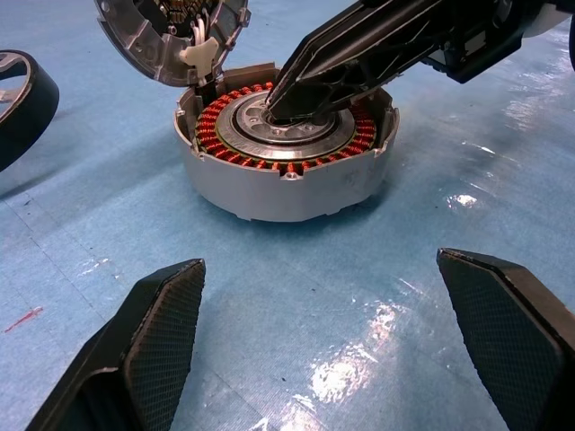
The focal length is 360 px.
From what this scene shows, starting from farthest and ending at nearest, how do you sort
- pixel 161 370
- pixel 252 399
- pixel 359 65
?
pixel 359 65, pixel 252 399, pixel 161 370

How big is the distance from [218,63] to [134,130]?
0.203 ft

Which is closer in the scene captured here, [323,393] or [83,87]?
[323,393]

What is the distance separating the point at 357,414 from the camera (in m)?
0.101

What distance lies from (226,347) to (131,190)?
8.8 centimetres

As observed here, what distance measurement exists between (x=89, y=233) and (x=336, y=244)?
0.326 ft

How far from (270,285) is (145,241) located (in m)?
0.054

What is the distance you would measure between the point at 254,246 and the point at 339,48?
0.080m

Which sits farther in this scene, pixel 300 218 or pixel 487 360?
pixel 300 218

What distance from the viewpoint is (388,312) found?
12.3cm

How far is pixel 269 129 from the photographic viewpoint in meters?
0.144

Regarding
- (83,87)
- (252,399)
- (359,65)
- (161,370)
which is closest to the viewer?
(161,370)

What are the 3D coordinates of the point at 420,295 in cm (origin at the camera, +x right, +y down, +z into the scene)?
(4.8, 2.8, 12.8)

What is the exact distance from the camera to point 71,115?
201 mm

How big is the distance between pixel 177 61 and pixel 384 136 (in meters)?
0.093

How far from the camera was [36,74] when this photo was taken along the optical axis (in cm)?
15.4

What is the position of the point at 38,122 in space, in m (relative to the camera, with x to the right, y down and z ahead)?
(-0.107, -0.041, 0.149)

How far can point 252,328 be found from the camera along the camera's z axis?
11.6 centimetres

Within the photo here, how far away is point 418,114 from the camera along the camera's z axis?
21.3 cm

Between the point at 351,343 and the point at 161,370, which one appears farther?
the point at 351,343

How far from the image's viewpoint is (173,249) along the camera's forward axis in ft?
0.451

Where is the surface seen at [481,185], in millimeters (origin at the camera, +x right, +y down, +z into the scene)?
(94, -16, 171)

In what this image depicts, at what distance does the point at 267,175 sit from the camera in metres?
0.117
